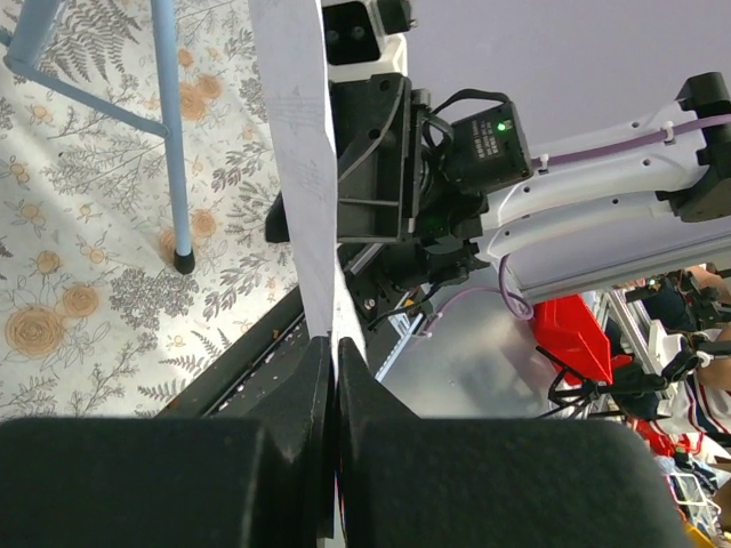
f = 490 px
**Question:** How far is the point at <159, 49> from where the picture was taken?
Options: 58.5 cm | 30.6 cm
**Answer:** 30.6 cm

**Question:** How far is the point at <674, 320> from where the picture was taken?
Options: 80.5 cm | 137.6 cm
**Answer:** 137.6 cm

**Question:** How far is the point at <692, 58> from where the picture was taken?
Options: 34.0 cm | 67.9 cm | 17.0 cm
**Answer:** 67.9 cm

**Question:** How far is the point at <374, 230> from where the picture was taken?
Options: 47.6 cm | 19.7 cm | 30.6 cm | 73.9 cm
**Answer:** 30.6 cm

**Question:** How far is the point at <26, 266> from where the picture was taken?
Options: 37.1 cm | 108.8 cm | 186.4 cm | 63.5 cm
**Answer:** 37.1 cm

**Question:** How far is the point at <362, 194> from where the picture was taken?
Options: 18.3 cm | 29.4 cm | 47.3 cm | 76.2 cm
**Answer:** 29.4 cm

